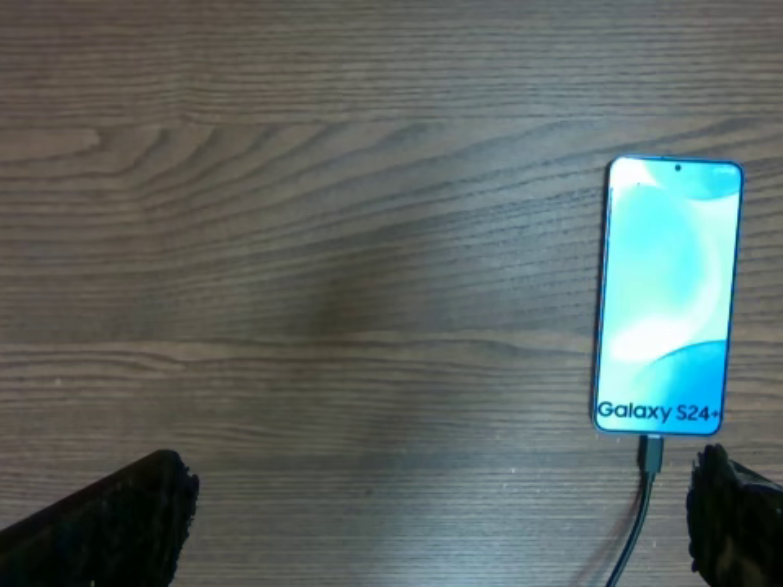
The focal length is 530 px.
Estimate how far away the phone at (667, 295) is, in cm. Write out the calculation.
Physical size ≈ 15.7 cm
Endpoints: (658, 433), (677, 158)
Size in pixels = sqrt((677 - 658)^2 + (433 - 158)^2) = 276 px
Depth = focal length * physical size / size in pixels = 530 * 15.7 / 276 = 30.1 cm
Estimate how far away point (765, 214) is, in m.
0.305
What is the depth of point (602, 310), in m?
0.302
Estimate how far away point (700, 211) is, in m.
0.296
